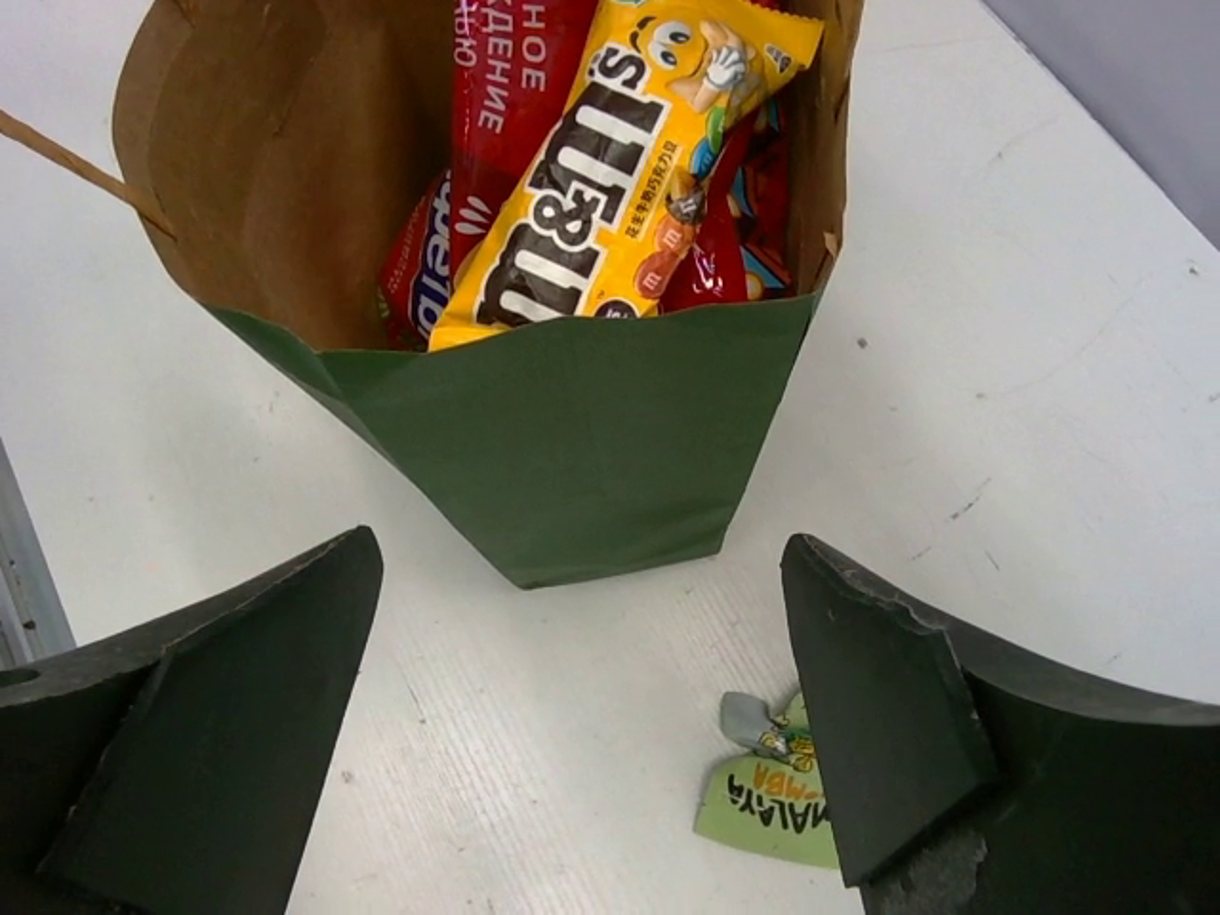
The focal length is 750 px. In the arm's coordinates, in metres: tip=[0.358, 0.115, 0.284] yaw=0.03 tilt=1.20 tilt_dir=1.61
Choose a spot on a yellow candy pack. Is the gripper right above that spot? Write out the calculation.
Yellow candy pack: pixel (595, 229)
Spot straight below the gripper: (611, 652)
Error right in the image ≈ 0.002 m
Error up in the image ≈ 0.091 m
Image right, in the arm's axes = (cos(yaw), sin(yaw)) = (cos(0.03), sin(0.03)) = (1.000, 0.030)
Image up, in the arm's axes = (-sin(yaw), cos(yaw)) = (-0.030, 1.000)
Move = error right * image right + error up * image up = 0.002 * (1.000, 0.030) + 0.091 * (-0.030, 1.000) = (-0.001, 0.091) m
Goal = tip + move = (0.358, 0.115) + (-0.001, 0.091) = (0.357, 0.206) m
Distance to move = sqrt((-0.001)^2 + 0.091^2) = 0.091 m
Lined up (within 0.02 m)? 0.091 >= 0.02, so no
